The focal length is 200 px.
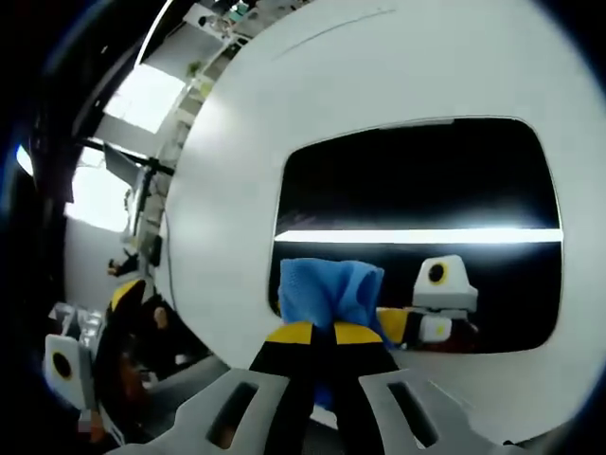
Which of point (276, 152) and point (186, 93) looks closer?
point (276, 152)

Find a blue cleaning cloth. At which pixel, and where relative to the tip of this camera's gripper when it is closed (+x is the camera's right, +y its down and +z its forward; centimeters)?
[327,289], offset (-0.4, -2.3, -1.8)

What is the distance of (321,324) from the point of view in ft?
0.325

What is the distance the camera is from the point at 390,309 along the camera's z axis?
11.1cm

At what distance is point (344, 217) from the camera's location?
144 mm

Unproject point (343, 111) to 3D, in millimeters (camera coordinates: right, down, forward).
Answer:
(28, -120, 171)

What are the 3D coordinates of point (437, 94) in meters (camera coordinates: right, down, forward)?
(0.105, -0.118, 0.116)

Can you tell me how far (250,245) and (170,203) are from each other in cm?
47.4

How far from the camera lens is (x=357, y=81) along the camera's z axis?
0.168 meters

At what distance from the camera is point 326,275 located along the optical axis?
11.5 centimetres

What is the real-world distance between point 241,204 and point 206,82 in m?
4.043

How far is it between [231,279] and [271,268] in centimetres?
7.6

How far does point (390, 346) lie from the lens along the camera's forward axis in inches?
4.12

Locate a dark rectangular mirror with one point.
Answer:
(417, 181)

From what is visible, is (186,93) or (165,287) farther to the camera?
(186,93)

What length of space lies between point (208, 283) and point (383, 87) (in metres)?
0.323

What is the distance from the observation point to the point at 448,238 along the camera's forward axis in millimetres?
99

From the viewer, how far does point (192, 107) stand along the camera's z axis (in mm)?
3189

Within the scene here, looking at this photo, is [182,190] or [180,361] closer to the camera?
[182,190]
